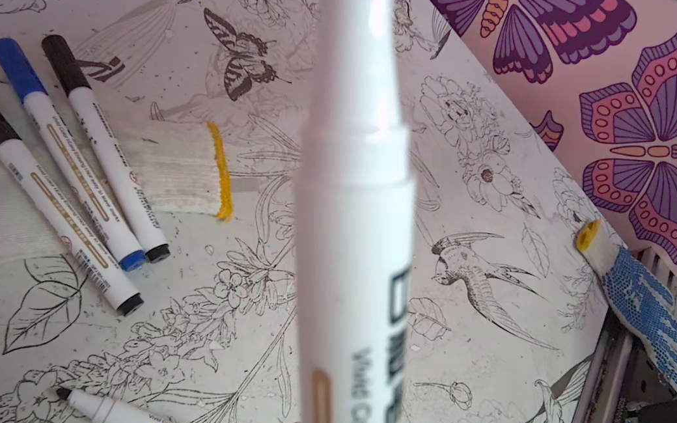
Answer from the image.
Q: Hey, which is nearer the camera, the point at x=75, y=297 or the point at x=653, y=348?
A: point at x=75, y=297
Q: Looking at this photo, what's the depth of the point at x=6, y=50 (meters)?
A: 0.25
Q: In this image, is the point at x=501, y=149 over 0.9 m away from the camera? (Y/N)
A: N
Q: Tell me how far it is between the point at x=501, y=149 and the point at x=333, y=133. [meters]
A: 0.53
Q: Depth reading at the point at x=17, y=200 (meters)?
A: 0.23
